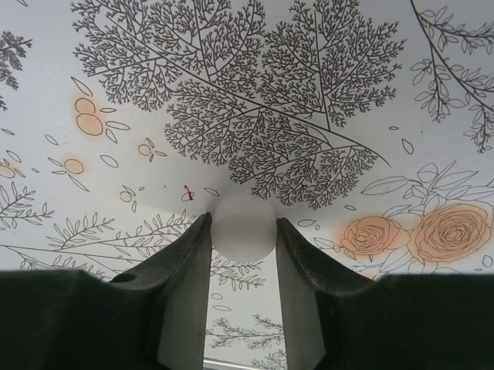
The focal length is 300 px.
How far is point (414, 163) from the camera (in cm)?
13.3
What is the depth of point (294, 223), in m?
0.152
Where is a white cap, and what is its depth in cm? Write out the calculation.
Position in the image: (241, 223)
Endpoints: (242, 262), (245, 194)
Size in pixels = √((245 − 242)² + (262 − 194)²) = 68 px
Physical size ≈ 3.2 cm
Depth = focal length × physical size ÷ size in pixels = 300 × 3.2 ÷ 68 = 14.1 cm
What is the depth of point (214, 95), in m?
0.120
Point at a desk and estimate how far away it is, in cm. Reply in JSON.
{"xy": [370, 85], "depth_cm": 11.6}
